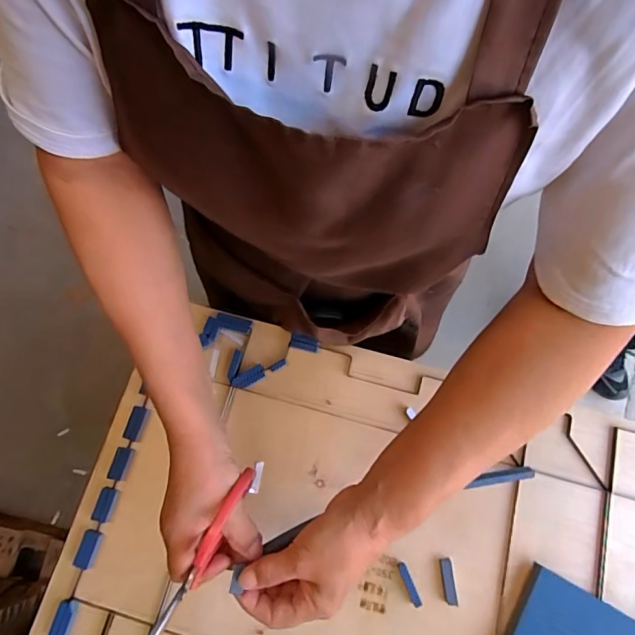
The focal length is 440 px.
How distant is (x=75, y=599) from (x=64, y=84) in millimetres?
507

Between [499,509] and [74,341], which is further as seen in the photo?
[74,341]

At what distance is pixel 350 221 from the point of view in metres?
0.27

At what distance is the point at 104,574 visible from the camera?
49.0 centimetres

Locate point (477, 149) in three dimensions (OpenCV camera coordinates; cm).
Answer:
(8.1, -8.4, 22.2)

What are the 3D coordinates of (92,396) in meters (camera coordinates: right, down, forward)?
(-0.681, 0.239, 1.338)

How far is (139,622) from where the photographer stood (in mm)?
480

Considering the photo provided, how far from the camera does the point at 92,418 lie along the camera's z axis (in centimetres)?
134.0

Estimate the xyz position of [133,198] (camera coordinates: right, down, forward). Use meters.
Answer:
(-0.146, -0.094, 0.352)

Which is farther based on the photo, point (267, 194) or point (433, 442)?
point (433, 442)

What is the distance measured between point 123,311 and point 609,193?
0.33m

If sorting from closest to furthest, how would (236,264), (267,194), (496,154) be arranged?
(496,154), (267,194), (236,264)

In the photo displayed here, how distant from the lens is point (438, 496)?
0.32 meters

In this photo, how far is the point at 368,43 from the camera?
0.634 ft

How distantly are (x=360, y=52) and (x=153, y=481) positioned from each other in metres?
0.49

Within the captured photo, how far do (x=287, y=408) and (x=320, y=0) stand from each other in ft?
1.42

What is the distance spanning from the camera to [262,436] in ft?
1.73

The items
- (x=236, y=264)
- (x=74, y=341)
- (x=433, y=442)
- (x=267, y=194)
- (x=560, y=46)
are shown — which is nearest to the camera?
(x=560, y=46)

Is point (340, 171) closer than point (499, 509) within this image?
Yes

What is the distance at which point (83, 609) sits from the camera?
47.8 centimetres

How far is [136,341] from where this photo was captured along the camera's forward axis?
0.35 m

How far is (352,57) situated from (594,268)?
0.634 ft

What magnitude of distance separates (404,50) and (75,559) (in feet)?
1.86
